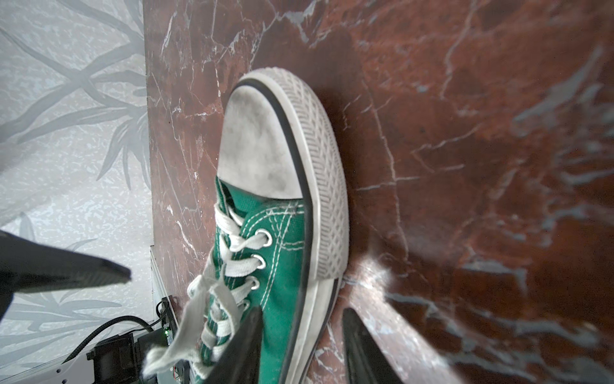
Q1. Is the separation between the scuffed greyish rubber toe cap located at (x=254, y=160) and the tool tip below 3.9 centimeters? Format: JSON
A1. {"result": false}

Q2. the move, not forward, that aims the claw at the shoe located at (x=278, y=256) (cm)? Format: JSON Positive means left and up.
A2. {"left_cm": 0.9, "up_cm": 1.3}

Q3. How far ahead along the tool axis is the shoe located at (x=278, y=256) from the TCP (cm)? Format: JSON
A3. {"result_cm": 2.1}

